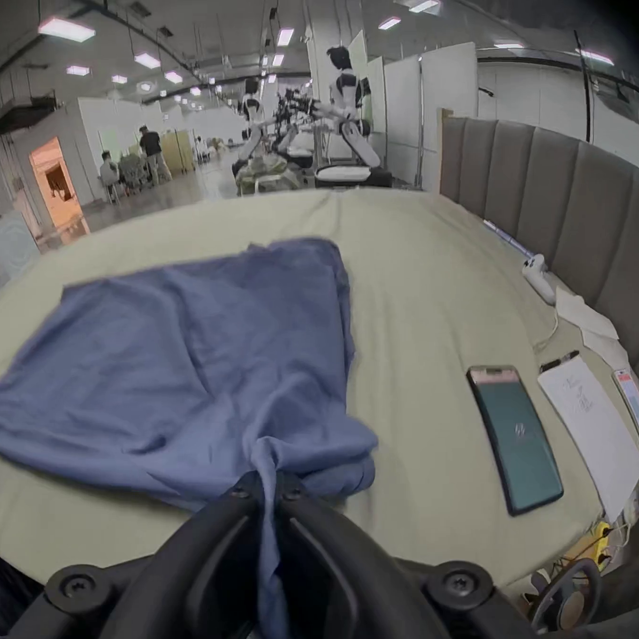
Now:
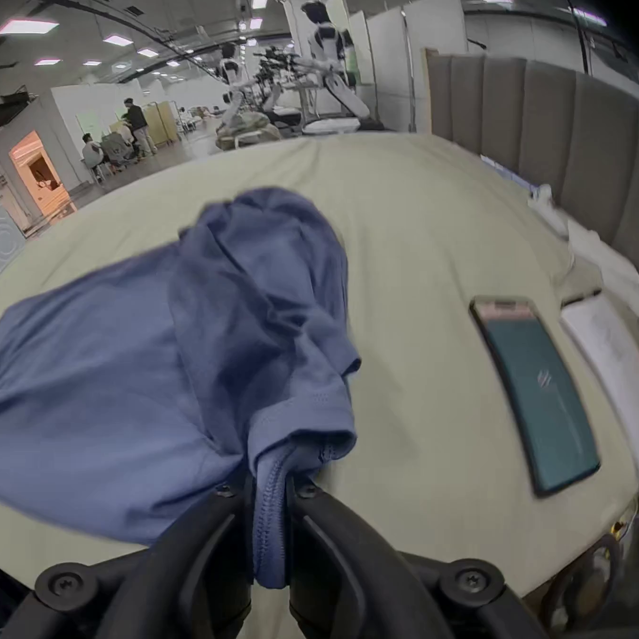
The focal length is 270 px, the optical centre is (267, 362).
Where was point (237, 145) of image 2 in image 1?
[257, 188]
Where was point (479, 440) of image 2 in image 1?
[468, 467]
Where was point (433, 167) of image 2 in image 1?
[440, 233]
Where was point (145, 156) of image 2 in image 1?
[159, 181]
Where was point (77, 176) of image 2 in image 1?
[91, 192]
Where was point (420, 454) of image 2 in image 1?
[428, 476]
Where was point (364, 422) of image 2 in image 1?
[389, 454]
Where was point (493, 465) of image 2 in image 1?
[479, 485]
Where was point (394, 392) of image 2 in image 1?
[409, 433]
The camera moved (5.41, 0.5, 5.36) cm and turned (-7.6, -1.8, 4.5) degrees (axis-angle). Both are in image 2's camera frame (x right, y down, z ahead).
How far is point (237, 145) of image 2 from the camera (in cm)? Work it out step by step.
In image 1: (257, 188)
Lens distortion: too large to triangulate
Depth by eye ~ 110.0 cm
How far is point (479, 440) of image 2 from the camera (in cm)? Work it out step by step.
In image 1: (468, 467)
Lens distortion: too large to triangulate
Depth by eye ~ 12.7 cm
